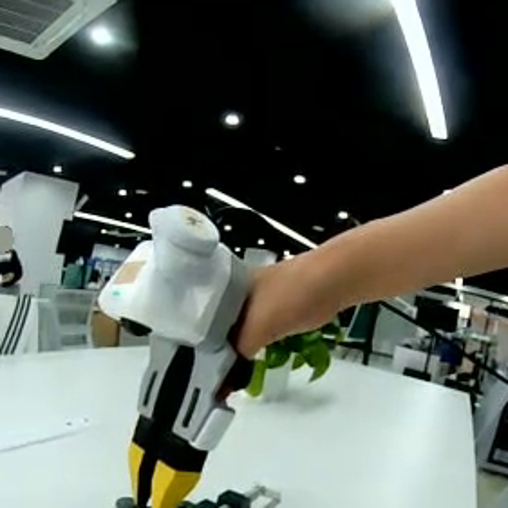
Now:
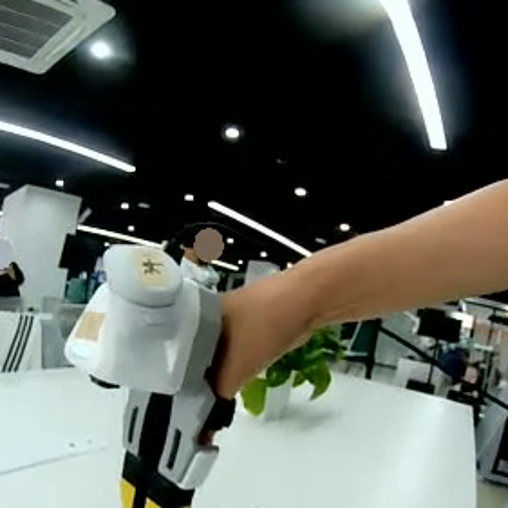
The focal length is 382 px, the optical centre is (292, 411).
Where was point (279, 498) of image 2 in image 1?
[280, 476]
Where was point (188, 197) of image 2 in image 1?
[187, 184]
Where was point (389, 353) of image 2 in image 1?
[386, 341]
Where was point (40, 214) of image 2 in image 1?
[37, 200]
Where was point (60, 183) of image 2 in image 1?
[58, 170]
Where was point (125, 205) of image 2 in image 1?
[123, 191]
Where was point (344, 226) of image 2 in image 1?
[343, 214]
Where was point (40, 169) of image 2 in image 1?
[38, 155]
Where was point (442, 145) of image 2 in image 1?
[443, 135]
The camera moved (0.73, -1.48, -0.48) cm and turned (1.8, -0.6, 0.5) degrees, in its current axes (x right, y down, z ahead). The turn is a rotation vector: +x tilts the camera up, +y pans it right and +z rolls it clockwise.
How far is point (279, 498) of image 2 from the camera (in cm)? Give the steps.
Same point in image 1: (280, 476)
Lens distortion: small
With the camera's turn undone = (280, 476) rotated by (-1.8, 0.6, -0.5) degrees = (285, 488)
Disparity in y = 488 - 498 = -10 px
Pixels from centre = 488 - 411 = 77 px
Depth = (focal length * move down - pixels from centre * move ahead) / disparity = (382 * (-1.48) - 77 * (-0.48)) / (-10) = (-565.36 - (-36.96)) / (-10) = -528.4 / (-10) = 52.8 cm
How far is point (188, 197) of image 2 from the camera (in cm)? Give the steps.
Same point in image 1: (187, 184)
Lens distortion: too large to triangulate
Depth by eye: about 455.8 cm
